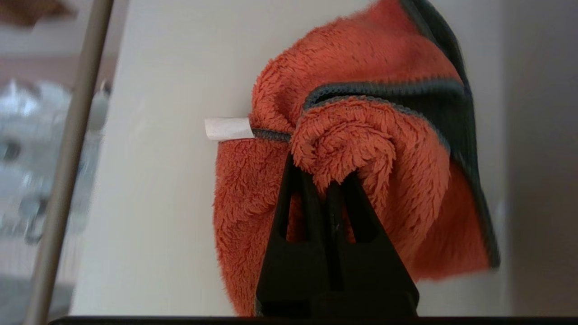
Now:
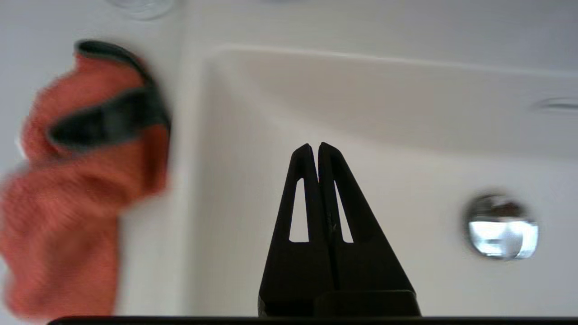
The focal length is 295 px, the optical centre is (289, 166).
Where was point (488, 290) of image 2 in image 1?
out of view
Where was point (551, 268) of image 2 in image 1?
out of view
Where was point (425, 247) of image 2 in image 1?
out of view
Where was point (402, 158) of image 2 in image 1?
out of view
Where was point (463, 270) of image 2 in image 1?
out of view
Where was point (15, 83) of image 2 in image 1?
[203, 80]
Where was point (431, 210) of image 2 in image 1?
out of view
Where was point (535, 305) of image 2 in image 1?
out of view
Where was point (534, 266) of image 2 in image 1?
out of view
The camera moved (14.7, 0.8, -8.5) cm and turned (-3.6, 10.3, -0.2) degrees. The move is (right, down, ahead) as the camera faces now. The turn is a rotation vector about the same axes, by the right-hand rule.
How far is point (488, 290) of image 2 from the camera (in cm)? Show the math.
In image 1: out of view, so can't triangulate
Depth ≈ 27.6 cm
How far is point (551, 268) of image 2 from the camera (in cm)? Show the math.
In image 1: out of view, so can't triangulate
Depth ≈ 28.5 cm
